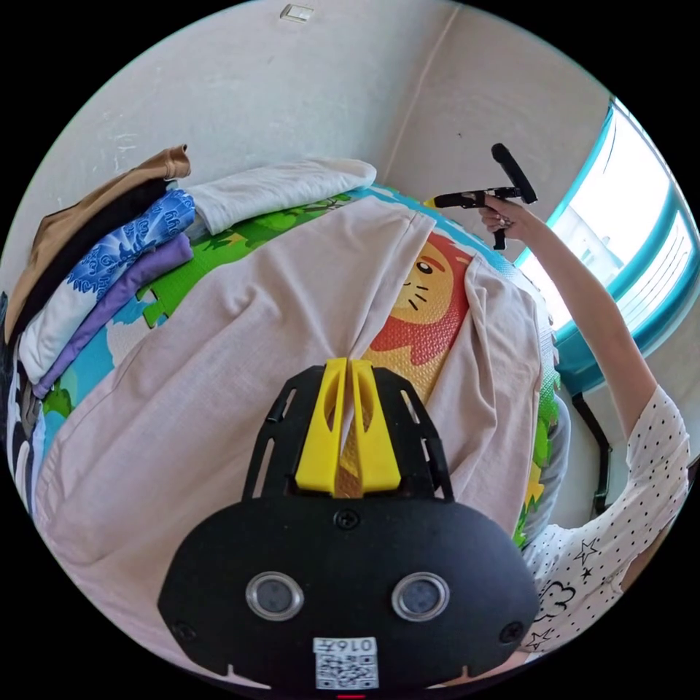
how far away is point [393, 354] from the camera in this shot
Give it in centimeters. No need to be exact.
roughly 24 cm

Camera-wise, point [204, 261] or point [462, 436], which is closer?
point [462, 436]

What distance separates point [220, 389] from the camera (centimeters)? No need to be exact.
roughly 18 cm

